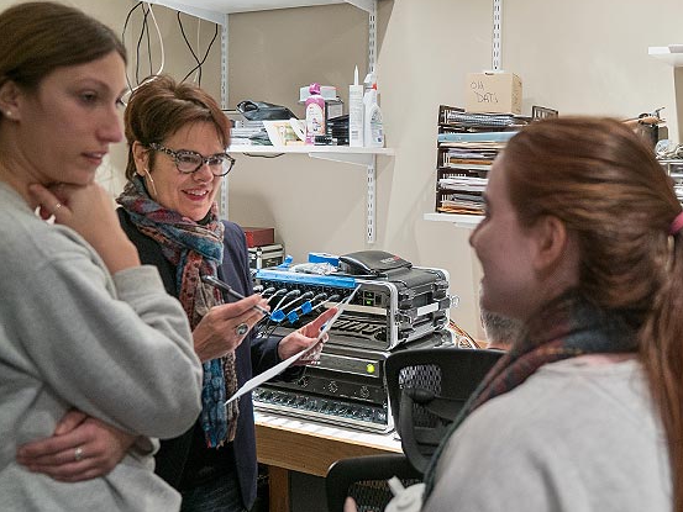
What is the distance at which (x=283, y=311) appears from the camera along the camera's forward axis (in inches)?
94.9

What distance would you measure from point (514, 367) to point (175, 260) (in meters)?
1.02

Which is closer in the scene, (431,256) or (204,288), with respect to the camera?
(204,288)

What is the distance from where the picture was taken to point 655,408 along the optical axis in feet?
2.83

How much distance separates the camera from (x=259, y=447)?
242 centimetres

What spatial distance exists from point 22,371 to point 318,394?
1.46 meters

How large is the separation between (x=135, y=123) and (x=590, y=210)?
1.23m

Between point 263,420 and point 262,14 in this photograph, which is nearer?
point 263,420

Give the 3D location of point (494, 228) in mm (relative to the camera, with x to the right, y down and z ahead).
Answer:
(180, -32, 979)

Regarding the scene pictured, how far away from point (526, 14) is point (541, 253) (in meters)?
2.10

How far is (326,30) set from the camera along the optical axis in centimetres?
320

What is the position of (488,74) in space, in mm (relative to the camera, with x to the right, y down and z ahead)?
(476, -588, 2700)

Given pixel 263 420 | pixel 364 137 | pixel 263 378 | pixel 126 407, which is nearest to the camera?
pixel 126 407

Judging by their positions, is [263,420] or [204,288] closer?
[204,288]

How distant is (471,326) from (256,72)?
1.35m

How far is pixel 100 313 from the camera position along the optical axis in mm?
994

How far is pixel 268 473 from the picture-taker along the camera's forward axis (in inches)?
107

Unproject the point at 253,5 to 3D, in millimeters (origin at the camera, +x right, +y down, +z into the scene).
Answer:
(-342, -980, 3280)

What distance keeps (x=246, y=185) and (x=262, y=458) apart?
136cm

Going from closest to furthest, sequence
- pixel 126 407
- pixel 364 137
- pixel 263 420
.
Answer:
pixel 126 407
pixel 263 420
pixel 364 137

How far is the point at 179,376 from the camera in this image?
1048 millimetres

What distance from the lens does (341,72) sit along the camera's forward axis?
3183 mm

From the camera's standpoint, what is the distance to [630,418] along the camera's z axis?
33.2 inches
